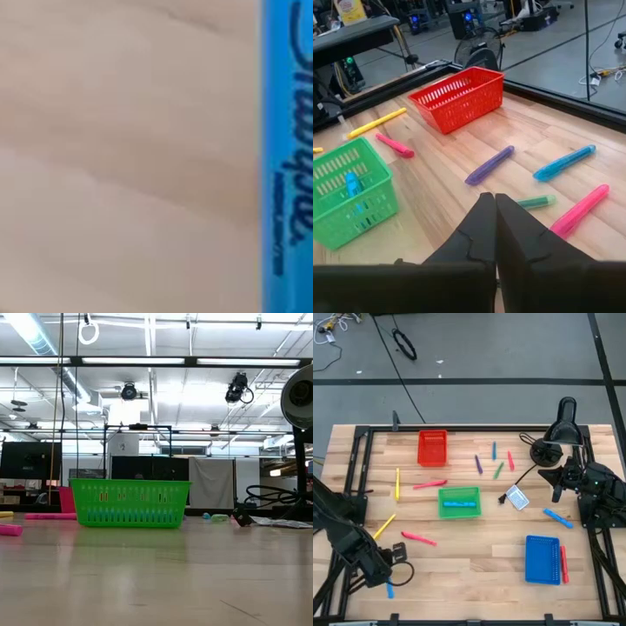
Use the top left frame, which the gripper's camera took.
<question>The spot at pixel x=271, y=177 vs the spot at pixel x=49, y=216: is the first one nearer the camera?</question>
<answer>Yes.</answer>
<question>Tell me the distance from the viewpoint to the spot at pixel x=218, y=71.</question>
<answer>19.8cm.</answer>
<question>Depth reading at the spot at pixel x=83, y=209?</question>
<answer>20.8cm.</answer>
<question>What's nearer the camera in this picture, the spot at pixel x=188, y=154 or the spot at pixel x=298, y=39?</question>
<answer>The spot at pixel x=298, y=39.</answer>
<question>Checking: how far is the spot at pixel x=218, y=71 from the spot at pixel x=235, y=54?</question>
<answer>0.7cm.</answer>
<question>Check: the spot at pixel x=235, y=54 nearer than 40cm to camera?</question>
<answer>Yes.</answer>
